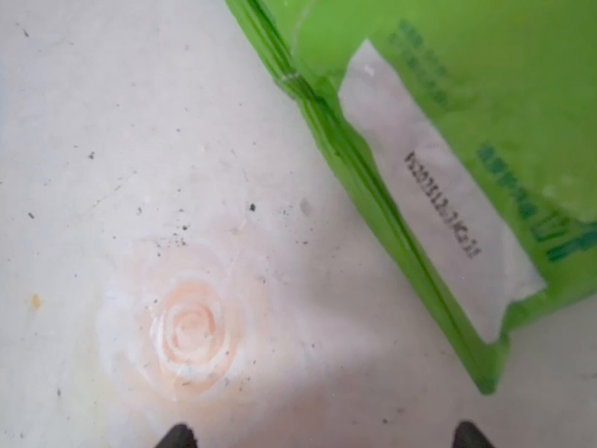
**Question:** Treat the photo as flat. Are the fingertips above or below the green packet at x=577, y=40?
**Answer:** Below

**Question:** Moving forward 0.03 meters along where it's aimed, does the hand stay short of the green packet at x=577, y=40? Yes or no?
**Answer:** No

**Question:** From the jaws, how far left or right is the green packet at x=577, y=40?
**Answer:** 0.048 meters to the right

